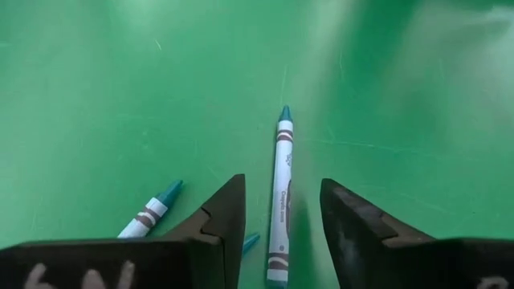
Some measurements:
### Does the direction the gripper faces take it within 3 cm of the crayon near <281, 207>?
Yes

